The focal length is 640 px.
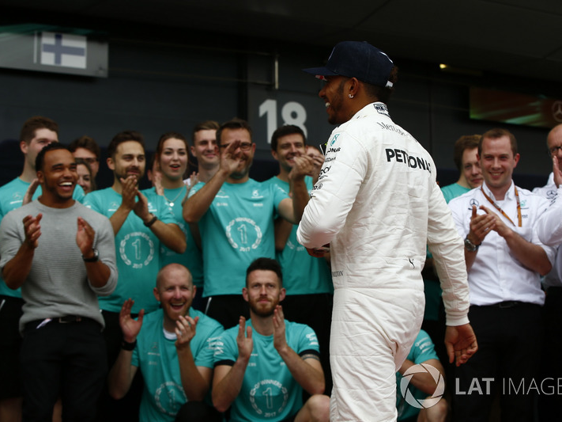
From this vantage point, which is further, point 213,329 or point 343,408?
point 213,329

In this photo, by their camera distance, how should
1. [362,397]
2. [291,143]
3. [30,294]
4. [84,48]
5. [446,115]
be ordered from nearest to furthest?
[362,397], [30,294], [291,143], [84,48], [446,115]

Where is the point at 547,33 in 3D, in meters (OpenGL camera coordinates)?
(3.35, 2.23, -8.13)

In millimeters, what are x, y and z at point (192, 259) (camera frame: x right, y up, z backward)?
(-632, -344, -4593)

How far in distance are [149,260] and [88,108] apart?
349cm

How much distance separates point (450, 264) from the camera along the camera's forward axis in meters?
2.72

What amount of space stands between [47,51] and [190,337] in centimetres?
434

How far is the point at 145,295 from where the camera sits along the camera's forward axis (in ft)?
14.0

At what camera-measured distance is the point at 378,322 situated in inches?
92.7

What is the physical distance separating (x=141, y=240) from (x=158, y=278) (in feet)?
1.26

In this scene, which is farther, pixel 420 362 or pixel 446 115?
pixel 446 115

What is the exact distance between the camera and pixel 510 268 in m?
4.08

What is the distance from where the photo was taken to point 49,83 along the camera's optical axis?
22.9 feet

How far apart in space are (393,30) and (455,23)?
755mm

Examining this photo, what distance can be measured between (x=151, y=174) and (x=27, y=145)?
0.96 m

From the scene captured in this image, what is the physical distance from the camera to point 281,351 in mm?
3799

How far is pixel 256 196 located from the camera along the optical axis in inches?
177

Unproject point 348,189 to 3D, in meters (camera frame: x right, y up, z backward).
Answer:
(0.25, 0.08, -2.35)

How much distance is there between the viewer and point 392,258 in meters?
2.43

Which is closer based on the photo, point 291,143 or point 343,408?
point 343,408

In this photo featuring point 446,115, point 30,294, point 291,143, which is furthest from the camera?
point 446,115

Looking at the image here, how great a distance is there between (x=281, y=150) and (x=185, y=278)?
127 cm

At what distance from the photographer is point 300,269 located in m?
4.49
